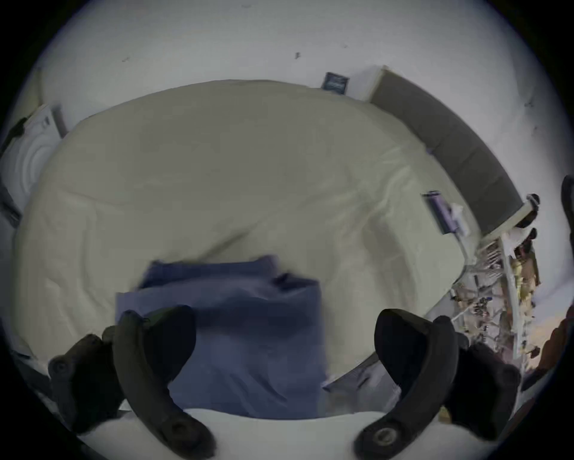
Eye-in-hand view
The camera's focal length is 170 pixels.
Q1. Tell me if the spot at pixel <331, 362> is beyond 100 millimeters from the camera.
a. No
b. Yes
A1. b.

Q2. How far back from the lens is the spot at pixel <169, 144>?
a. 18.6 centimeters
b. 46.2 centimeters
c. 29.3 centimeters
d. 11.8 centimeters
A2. c.

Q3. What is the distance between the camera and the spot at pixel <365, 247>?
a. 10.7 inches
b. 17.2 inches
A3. a.

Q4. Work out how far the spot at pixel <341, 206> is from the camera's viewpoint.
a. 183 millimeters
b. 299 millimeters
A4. b.

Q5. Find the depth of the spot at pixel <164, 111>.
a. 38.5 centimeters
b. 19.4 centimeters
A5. a.

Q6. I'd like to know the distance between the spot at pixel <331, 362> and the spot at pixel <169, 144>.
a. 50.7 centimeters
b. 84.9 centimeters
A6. a.

